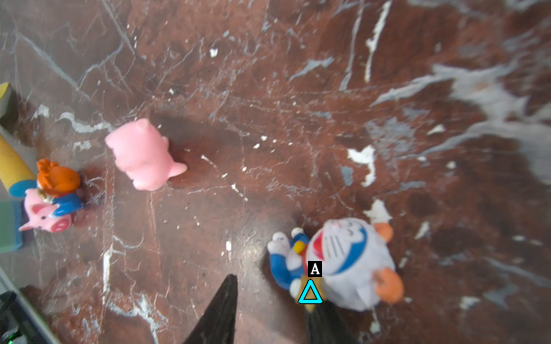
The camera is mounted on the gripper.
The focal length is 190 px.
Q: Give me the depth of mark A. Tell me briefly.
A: Roughly 3.0 in from the viewpoint.
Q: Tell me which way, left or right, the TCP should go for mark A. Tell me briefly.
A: From what I can see, right.
